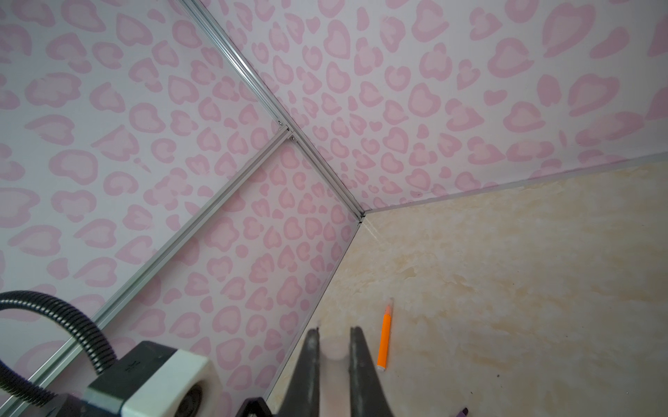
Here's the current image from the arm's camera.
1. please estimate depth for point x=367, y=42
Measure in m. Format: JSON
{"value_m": 0.505}
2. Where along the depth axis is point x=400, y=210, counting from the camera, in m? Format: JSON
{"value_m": 0.734}
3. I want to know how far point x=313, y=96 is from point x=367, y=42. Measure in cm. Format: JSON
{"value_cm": 21.7}
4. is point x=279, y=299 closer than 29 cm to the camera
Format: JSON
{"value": false}
